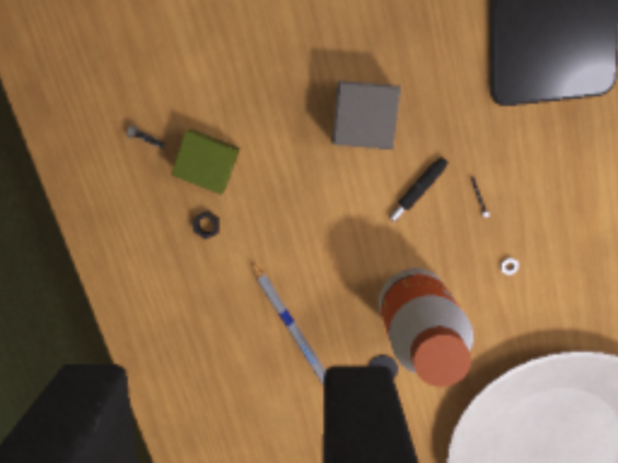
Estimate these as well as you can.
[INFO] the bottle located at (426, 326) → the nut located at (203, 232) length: 16.0 cm
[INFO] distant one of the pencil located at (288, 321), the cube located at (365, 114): the pencil
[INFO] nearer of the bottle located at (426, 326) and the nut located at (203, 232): the bottle
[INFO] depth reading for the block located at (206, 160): 36.8 cm
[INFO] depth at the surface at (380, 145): 35.3 cm
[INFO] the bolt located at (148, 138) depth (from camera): 38.2 cm
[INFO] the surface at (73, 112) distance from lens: 38.5 cm
